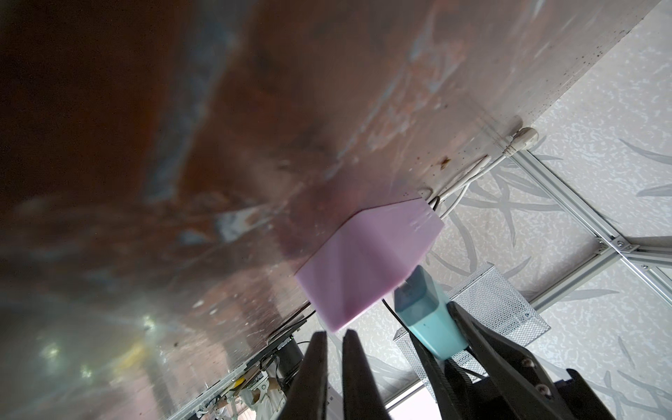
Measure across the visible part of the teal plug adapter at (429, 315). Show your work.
Actual span ≈ 3.1 cm
Opposite edges: (408, 330), (447, 303)
Apparent span = √((447 - 408)² + (330 - 303)²) = 47 px
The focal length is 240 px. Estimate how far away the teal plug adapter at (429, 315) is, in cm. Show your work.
Depth = focal length · actual span / apparent span = 240 · 3.1 / 47 = 15.8 cm
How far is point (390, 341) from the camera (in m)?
0.79
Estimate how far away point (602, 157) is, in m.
0.50
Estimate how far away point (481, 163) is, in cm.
34.8
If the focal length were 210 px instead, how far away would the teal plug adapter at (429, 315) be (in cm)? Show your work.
Depth = focal length · actual span / apparent span = 210 · 3.1 / 47 = 13.9 cm
